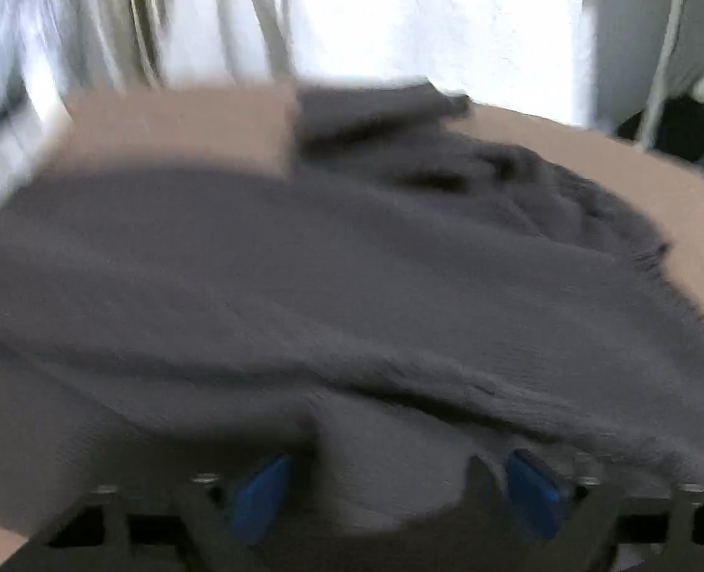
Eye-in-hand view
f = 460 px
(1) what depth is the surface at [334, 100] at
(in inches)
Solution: 17.9 inches, roughly.
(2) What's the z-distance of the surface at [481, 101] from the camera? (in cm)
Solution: Looks like 68.5 centimetres.
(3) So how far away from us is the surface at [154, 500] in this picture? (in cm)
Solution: 8.2 centimetres.
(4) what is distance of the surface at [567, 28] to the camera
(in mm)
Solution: 585 millimetres, roughly.
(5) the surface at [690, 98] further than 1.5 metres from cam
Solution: No
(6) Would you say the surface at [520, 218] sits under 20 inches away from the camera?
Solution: Yes
